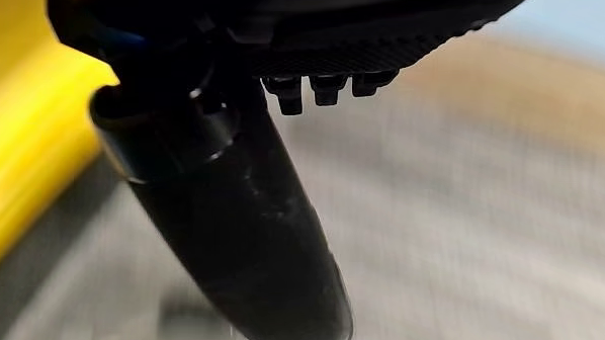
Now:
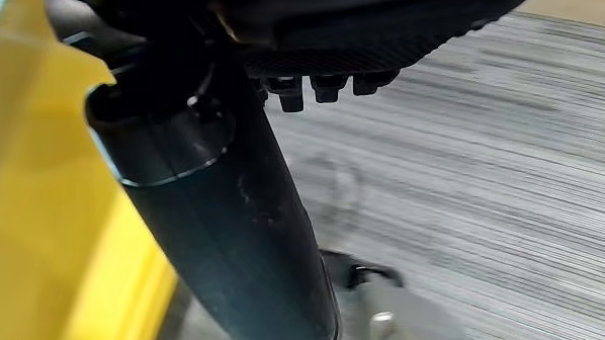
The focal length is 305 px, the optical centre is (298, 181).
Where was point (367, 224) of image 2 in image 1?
hidden
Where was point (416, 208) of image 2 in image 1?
hidden
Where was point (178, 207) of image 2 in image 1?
on the gripper
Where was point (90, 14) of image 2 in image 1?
on the gripper
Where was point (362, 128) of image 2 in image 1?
hidden
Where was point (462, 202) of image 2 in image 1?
[367, 284]
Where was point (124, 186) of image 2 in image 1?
on the gripper
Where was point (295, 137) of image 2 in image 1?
hidden
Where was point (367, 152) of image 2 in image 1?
hidden
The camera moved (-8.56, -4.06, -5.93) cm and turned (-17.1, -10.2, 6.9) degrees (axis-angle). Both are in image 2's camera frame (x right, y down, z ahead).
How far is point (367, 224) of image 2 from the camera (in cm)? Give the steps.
Same point in image 1: hidden, so can't triangulate
Depth by eye ≈ 57.8 cm
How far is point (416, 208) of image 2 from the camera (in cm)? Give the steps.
Same point in image 1: hidden, so can't triangulate
Depth by eye ≈ 56.7 cm
